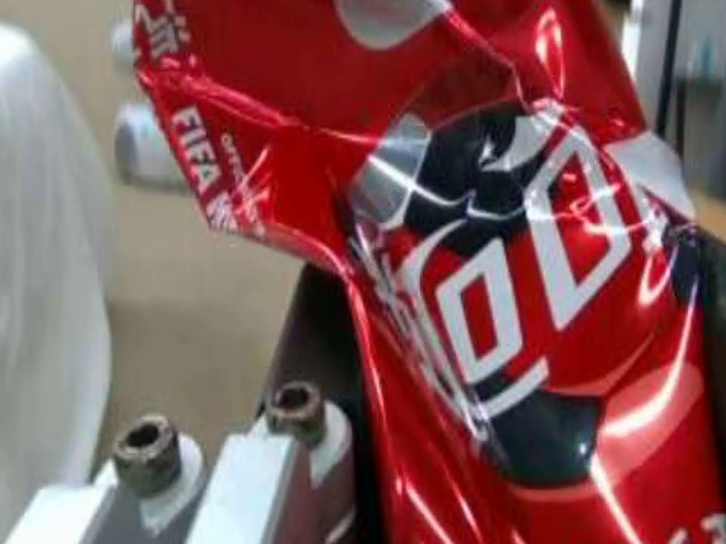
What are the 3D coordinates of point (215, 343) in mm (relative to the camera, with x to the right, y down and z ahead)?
(-349, 129, 1870)

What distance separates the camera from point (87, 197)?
171.6cm

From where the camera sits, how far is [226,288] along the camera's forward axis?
222.8 cm

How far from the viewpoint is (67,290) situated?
1284mm

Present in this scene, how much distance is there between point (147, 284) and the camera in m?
2.223

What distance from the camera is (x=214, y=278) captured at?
7.568 ft

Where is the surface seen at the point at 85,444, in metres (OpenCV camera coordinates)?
(-0.418, 0.198, 1.202)

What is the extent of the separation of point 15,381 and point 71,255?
46.4cm

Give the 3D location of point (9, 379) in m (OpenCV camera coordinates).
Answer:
(-0.398, 0.092, 0.907)

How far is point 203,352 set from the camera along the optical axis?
1814mm

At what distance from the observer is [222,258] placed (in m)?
2.454

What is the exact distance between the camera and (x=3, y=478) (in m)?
0.832

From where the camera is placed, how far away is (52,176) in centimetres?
134.4
